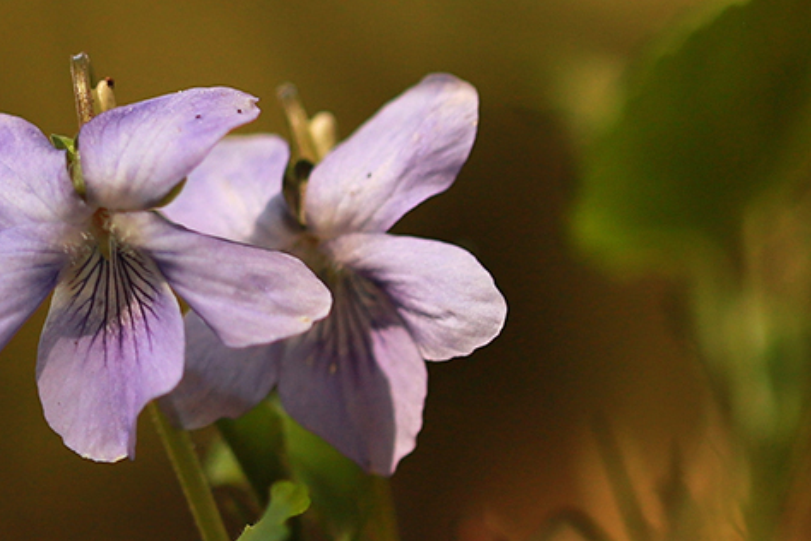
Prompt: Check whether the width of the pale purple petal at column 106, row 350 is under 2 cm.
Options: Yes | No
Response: Yes

